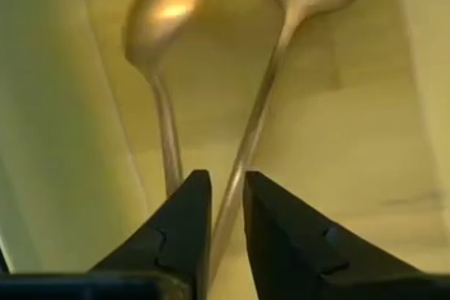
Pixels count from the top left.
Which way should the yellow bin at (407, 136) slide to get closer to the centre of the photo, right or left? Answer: left
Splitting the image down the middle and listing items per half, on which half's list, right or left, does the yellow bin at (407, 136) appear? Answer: right
